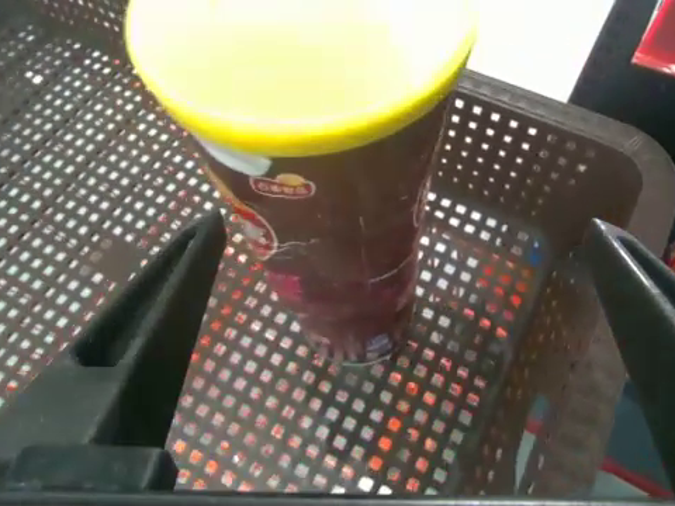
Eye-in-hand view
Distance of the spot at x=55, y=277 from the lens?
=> 32.0 cm
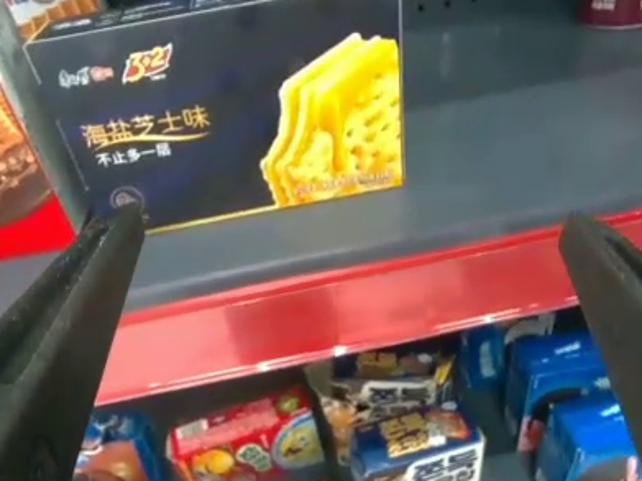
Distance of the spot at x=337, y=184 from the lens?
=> 27.5 cm
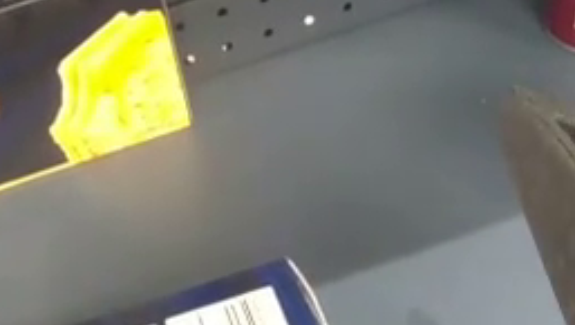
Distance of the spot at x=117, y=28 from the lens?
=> 32.9 cm
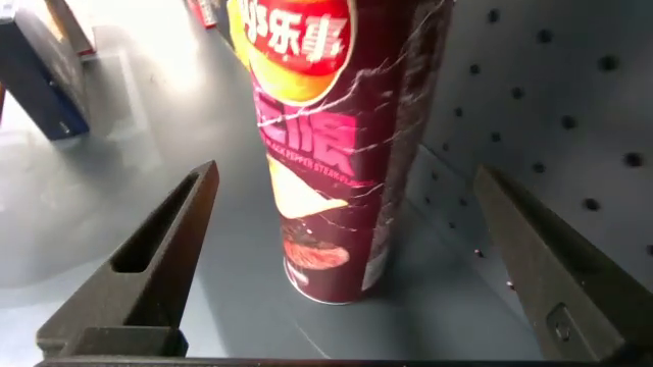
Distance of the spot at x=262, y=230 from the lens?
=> 25.3 cm
